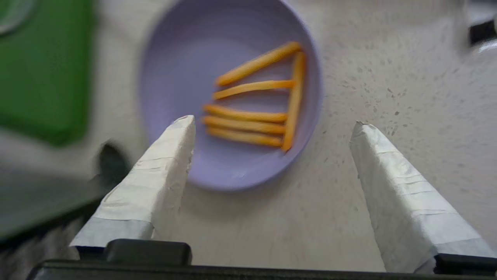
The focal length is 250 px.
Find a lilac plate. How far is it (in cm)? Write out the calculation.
Pixel: (212, 33)
Edge pixels: (140, 95), (322, 95)
Size in the image = 322 - 140 = 182 px
Physical size ≈ 19.3 cm
Distance = focal length · physical size / size in the image = 250 · 19.3 / 182 = 26.5 cm
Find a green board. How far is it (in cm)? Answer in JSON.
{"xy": [45, 49], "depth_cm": 32.8}
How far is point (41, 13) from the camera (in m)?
0.32
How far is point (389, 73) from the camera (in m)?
0.22
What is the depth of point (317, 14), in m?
0.23
